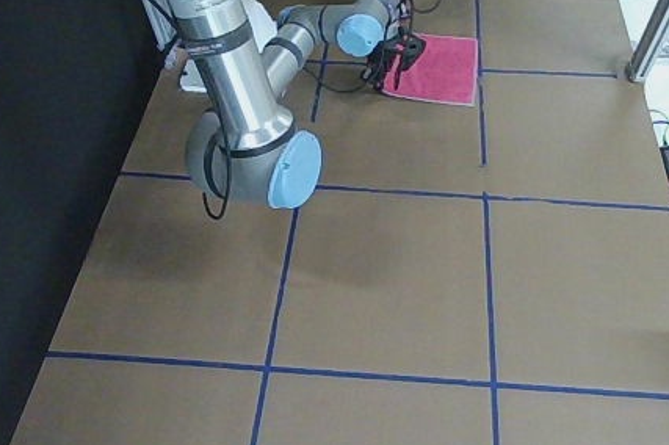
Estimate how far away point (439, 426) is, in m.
0.96
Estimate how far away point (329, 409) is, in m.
0.98
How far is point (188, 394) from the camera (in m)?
1.00
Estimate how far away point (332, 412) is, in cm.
97.7
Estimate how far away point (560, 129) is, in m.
1.35
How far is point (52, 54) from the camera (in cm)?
111.5
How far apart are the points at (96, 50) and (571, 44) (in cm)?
116.9
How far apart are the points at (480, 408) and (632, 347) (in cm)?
30.7
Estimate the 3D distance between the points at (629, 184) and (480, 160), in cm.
32.6
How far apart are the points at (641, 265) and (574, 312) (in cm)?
18.4
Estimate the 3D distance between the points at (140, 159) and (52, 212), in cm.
21.0
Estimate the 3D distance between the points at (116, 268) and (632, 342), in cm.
98.9
